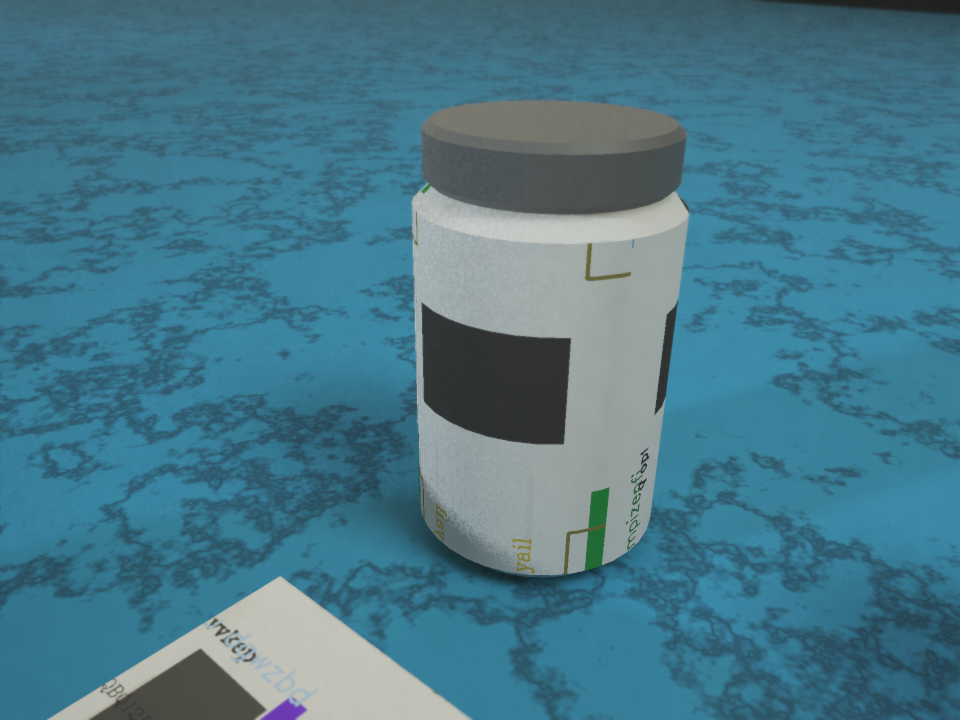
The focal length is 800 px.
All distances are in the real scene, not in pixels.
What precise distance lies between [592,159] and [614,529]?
0.318 ft

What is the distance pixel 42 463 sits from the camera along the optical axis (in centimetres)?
26.3

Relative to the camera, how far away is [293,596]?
0.152 meters

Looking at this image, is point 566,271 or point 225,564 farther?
point 225,564

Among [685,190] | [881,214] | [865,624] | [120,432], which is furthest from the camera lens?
[685,190]

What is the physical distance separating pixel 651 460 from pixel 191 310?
25.4 centimetres

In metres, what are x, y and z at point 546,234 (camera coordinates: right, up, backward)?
(0.014, 0.027, -0.169)

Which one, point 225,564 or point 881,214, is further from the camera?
point 881,214

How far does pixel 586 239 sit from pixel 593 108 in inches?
2.10

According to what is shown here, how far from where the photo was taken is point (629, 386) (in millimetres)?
190

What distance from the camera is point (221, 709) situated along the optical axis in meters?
0.129

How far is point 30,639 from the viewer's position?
194mm

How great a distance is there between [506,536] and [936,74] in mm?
1421

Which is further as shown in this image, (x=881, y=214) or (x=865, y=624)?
(x=881, y=214)

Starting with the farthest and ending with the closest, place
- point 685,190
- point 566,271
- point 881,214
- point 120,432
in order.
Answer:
point 685,190
point 881,214
point 120,432
point 566,271

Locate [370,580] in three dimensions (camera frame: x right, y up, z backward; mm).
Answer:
(-29, -59, -214)

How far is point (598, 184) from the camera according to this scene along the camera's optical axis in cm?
16.7

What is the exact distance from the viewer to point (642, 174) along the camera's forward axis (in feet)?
0.558

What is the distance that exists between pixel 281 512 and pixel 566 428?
0.328 feet

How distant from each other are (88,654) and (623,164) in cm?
16.7

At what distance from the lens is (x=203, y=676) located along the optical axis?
13.5cm

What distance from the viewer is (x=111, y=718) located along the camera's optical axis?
12.7 centimetres

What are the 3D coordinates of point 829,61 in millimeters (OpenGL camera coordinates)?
(646, 552, -1477)
